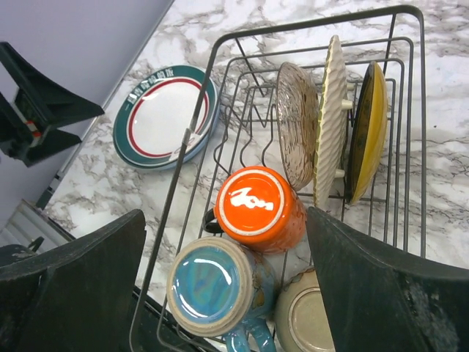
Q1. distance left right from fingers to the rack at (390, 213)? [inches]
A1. right 7.5 inches

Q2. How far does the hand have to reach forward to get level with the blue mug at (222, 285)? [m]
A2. 0.006 meters

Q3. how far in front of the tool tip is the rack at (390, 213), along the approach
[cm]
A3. 10.4 centimeters

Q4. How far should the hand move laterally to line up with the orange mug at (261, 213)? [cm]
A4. right 3.1 centimeters

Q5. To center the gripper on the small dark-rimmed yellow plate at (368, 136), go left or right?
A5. right

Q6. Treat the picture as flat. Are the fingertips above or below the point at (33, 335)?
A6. above

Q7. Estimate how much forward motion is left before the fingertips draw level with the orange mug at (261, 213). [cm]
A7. 7.5 centimeters

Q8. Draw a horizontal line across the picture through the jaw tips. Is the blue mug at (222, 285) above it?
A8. no

